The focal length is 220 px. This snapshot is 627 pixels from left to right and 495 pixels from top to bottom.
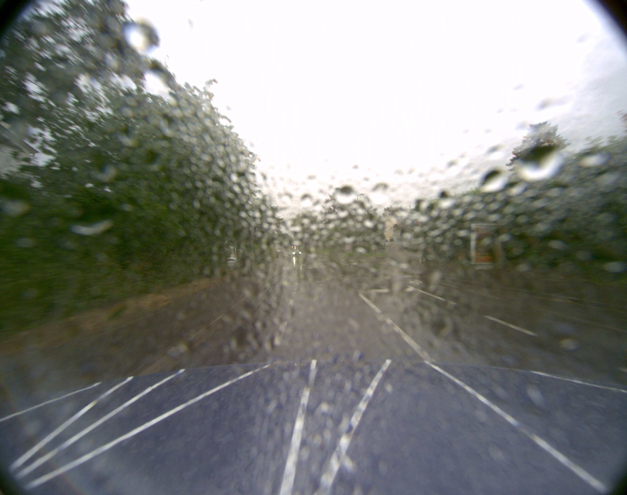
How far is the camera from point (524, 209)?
8.80m

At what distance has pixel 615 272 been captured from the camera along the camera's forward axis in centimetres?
646

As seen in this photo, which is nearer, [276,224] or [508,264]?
[508,264]

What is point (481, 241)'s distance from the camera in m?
10.00

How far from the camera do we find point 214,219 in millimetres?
9485

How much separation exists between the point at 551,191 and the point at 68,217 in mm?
13457

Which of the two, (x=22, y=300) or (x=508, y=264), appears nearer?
(x=22, y=300)

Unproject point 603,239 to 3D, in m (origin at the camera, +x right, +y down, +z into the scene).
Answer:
(8.59, -0.32, 6.55)

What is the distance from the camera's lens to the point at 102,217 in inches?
205

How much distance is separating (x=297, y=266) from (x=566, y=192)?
1632 centimetres

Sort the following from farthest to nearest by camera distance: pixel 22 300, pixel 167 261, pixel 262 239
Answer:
pixel 262 239 > pixel 167 261 > pixel 22 300

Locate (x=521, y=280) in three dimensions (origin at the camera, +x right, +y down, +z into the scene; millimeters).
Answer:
(7214, 1074, 7685)

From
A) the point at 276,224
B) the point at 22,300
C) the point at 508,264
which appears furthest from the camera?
the point at 276,224

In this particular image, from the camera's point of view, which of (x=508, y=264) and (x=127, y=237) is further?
(x=508, y=264)

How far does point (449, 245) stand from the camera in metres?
13.3

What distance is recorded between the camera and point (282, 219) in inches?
2003

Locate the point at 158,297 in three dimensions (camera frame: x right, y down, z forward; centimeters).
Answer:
(-446, 135, 626)

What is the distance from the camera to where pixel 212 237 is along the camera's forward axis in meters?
10.0

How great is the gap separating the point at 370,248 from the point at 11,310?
28899mm

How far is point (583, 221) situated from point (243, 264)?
24003mm

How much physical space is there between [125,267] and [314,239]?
226ft

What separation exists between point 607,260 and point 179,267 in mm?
13426

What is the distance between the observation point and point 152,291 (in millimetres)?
6055
